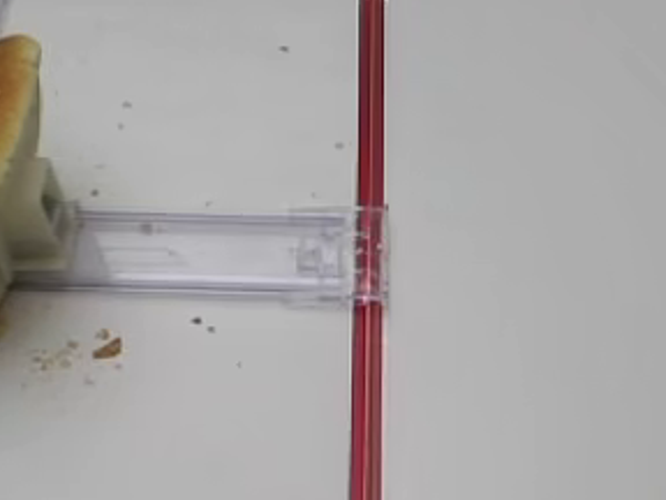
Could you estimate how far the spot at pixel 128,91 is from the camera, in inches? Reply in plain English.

The spot at pixel 128,91 lies at roughly 17.8 inches from the camera.

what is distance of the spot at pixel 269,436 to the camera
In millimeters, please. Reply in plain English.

The depth of the spot at pixel 269,436 is 367 millimeters.

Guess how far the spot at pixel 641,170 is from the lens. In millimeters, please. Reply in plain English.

The depth of the spot at pixel 641,170 is 430 millimeters.

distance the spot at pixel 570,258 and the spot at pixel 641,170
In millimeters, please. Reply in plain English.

As the crow flies, the spot at pixel 570,258 to the spot at pixel 641,170 is 51 millimeters.

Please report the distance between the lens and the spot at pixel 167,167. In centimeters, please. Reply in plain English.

The estimated depth of the spot at pixel 167,167 from the camera is 43.0 centimeters.

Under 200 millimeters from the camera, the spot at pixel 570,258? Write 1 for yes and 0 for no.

0

